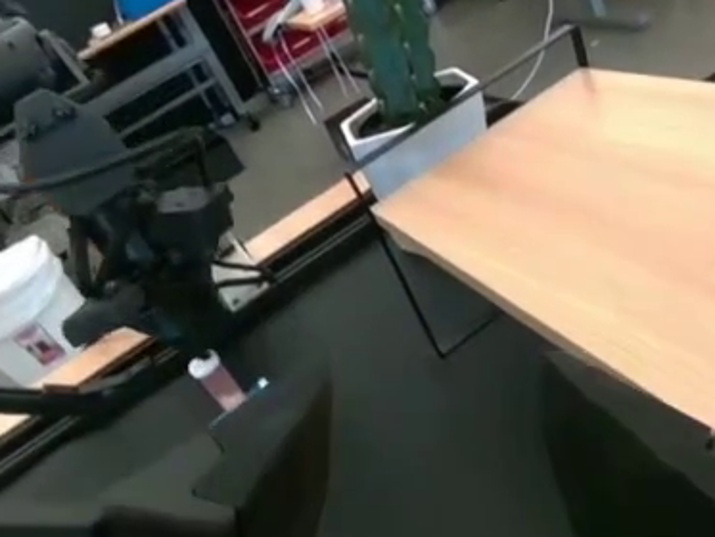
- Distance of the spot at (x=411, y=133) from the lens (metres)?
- About 0.49 meters
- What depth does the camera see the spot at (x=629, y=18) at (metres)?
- About 2.93 meters
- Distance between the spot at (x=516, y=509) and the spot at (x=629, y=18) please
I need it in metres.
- About 3.14 meters
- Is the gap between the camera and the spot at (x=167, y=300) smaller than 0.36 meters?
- No
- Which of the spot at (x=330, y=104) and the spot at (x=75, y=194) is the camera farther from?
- The spot at (x=330, y=104)
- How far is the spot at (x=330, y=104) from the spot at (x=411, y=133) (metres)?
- About 3.33 meters
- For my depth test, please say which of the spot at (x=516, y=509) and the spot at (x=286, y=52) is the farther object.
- The spot at (x=286, y=52)
